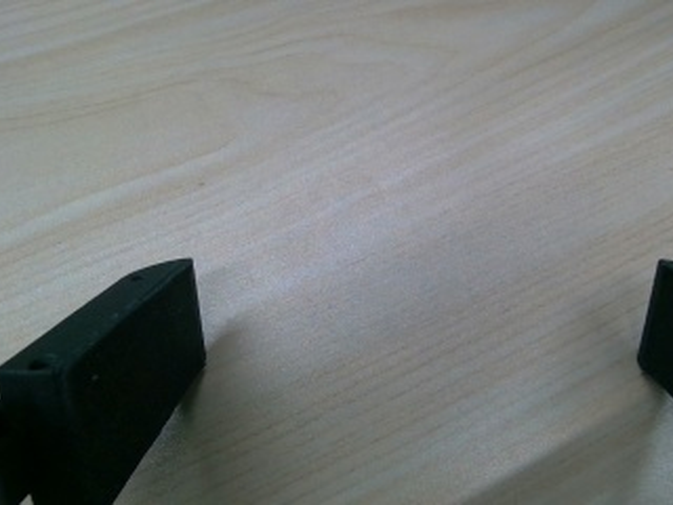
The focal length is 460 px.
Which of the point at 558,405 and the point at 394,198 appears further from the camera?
the point at 394,198

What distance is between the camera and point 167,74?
18.6cm

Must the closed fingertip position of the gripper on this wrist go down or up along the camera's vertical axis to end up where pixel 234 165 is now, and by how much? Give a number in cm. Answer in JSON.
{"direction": "up", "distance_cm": 3.8}

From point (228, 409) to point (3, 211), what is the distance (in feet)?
0.344

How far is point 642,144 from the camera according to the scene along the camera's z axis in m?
0.153

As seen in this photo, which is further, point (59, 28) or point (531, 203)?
point (59, 28)

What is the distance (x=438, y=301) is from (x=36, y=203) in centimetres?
13.7

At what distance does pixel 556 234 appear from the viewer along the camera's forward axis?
5.54 inches

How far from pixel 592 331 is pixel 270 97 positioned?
0.138 metres

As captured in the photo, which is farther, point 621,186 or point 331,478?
point 621,186

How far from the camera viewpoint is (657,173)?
0.482 feet

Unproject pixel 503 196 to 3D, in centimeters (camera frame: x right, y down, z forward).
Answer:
(5.6, -1.9, 14.9)

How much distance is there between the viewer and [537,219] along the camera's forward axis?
5.65 inches

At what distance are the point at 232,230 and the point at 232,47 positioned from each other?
0.287ft

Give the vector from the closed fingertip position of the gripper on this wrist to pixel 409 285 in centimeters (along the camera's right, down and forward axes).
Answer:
(0.2, 0.2, 2.5)

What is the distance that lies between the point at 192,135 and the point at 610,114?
0.154m

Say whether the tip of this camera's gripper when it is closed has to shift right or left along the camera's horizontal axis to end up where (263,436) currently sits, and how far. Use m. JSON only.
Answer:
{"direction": "left", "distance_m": 0.039}

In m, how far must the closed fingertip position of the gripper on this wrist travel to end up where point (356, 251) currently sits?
0.035

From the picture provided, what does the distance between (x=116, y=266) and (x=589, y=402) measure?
145 millimetres

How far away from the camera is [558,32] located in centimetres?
18.2

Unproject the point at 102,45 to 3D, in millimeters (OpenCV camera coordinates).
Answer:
(-94, -84, 194)

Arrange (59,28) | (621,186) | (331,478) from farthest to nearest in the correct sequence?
1. (59,28)
2. (621,186)
3. (331,478)

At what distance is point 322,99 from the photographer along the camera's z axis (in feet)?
0.572

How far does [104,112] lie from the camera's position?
179mm

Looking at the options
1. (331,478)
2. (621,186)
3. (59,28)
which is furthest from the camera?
(59,28)

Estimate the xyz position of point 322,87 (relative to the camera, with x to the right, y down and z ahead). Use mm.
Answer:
(-5, -64, 177)

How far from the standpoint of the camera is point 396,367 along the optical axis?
0.416 ft
